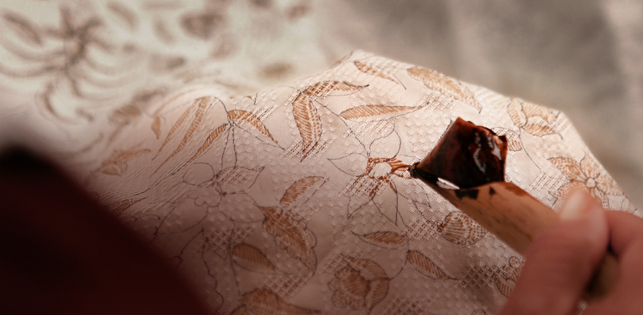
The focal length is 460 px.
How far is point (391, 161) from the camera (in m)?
0.218
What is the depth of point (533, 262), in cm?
14.0
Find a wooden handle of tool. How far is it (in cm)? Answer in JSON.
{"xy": [517, 221], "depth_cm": 14.5}
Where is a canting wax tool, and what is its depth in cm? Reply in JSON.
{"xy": [491, 195], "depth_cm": 14.8}
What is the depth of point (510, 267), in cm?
21.2
